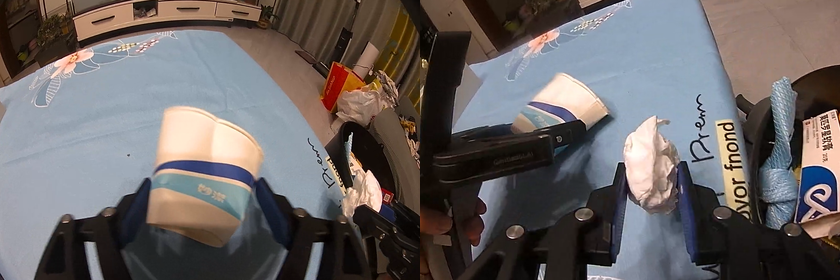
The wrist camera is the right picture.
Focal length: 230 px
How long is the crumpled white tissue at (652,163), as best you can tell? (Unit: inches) ~1.9 in.
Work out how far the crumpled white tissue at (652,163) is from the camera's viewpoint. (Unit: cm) ~10.2 cm.
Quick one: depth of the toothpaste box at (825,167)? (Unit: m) ~0.135 m.
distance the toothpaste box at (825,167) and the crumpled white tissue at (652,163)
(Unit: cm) ~13.2 cm.
